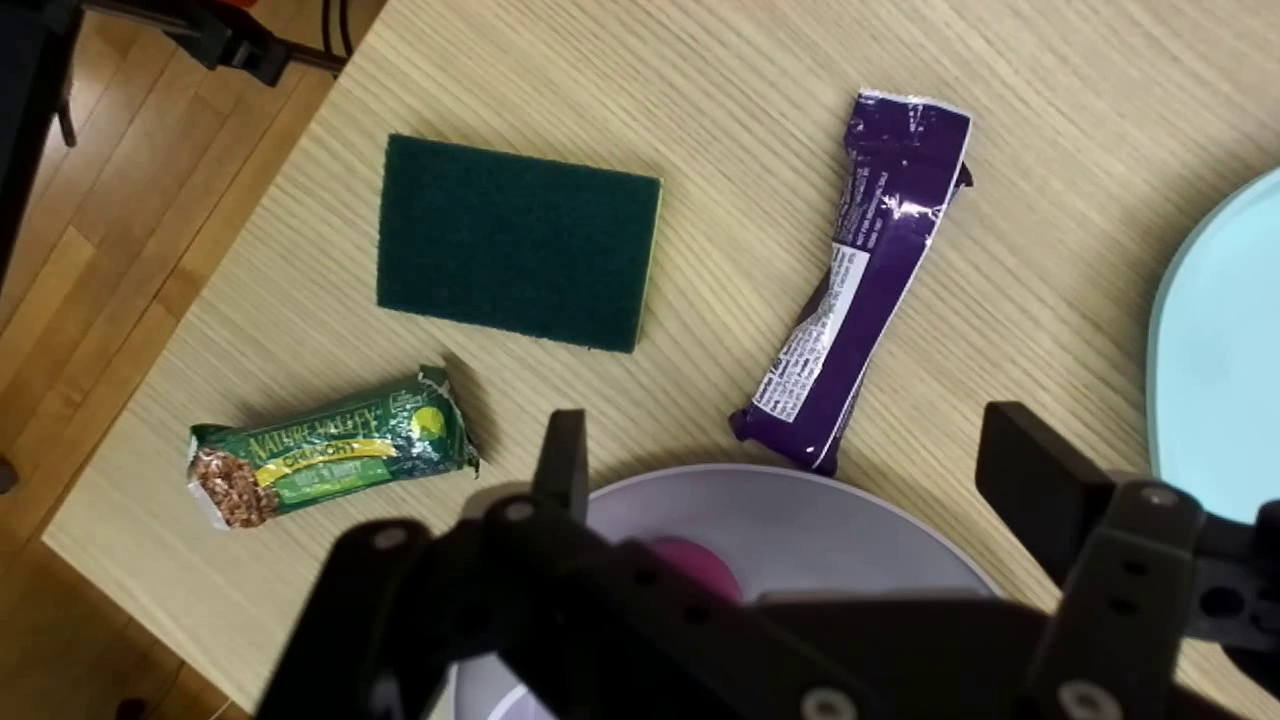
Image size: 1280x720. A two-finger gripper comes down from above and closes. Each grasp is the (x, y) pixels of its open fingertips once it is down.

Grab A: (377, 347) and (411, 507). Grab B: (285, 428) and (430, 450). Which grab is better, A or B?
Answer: A

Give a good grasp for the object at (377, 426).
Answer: [[311, 379], [359, 510]]

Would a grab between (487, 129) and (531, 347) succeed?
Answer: Yes

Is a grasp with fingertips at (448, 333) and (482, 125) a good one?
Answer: Yes

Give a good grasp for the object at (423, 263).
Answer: [[508, 348], [535, 130]]

